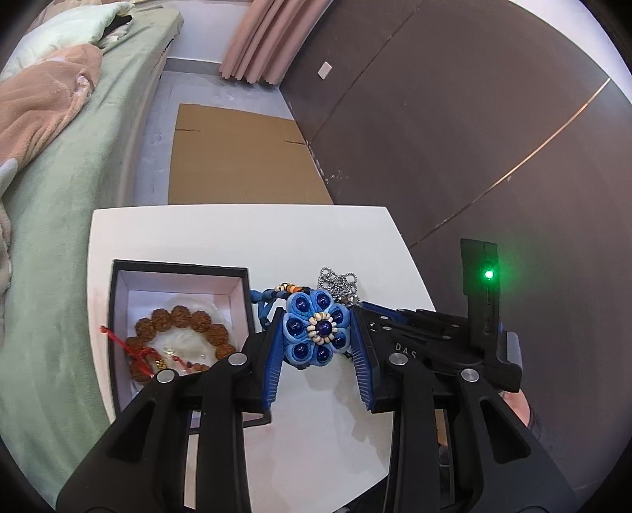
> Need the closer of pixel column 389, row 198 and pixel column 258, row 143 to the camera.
pixel column 389, row 198
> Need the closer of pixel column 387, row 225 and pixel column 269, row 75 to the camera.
pixel column 387, row 225
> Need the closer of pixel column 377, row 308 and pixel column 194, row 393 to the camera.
pixel column 194, row 393
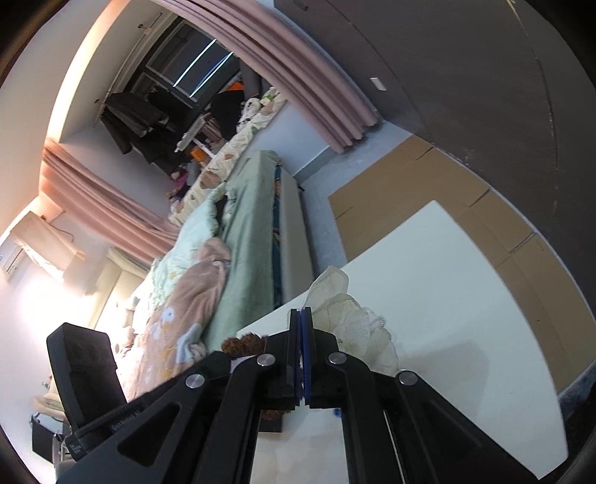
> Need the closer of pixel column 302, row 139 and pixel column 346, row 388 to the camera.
pixel column 346, row 388
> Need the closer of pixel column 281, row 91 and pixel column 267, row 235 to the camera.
pixel column 267, row 235
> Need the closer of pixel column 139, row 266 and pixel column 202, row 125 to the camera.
pixel column 202, row 125
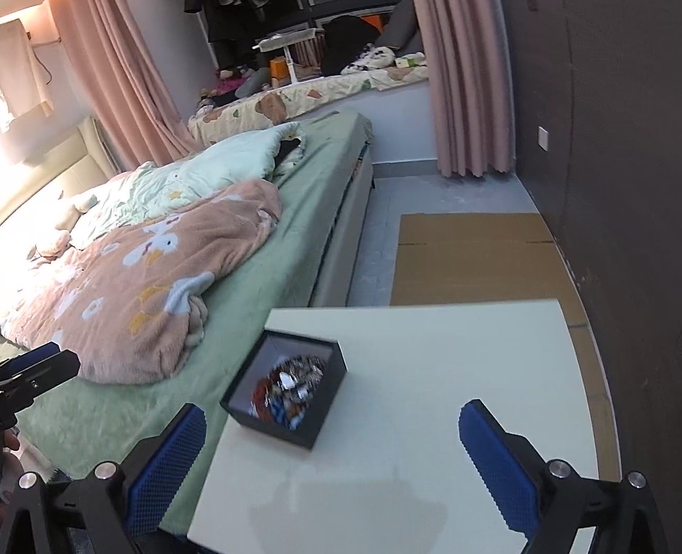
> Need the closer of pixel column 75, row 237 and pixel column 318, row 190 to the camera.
pixel column 318, row 190
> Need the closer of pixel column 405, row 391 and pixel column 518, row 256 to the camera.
pixel column 405, row 391
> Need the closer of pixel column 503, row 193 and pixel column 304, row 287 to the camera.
pixel column 304, row 287
